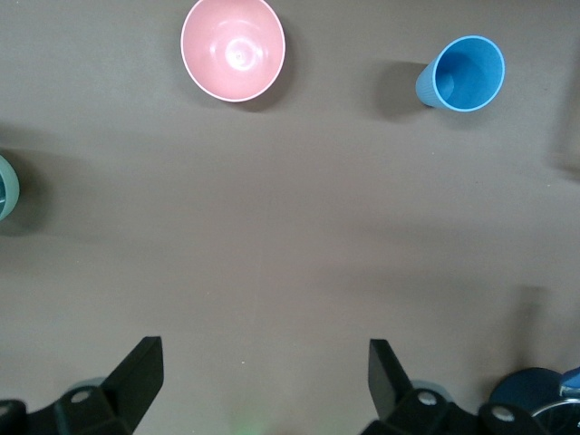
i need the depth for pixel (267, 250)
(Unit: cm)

I'd estimate 56.8 centimetres.

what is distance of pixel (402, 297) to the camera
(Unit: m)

It's 0.583 metres away.

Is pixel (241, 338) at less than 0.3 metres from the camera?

no

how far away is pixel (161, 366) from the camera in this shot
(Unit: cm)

Somewhere near 15.1 centimetres.

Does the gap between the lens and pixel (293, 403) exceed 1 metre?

no

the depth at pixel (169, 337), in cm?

61.0 centimetres, roughly.

